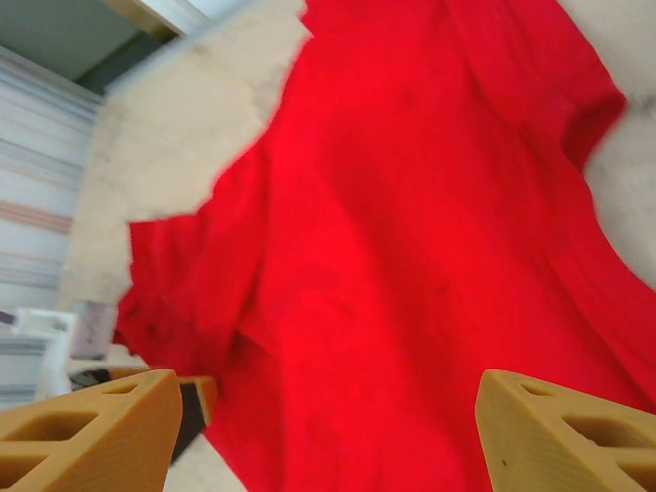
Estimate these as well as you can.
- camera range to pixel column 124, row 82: 28.3 inches
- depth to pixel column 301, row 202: 13.8 inches
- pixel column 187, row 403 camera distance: 11.5 inches
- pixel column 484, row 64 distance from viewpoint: 11.3 inches
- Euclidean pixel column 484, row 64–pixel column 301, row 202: 6.9 inches
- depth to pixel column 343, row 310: 11.7 inches
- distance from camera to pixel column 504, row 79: 10.9 inches
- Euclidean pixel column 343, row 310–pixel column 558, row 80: 8.2 inches
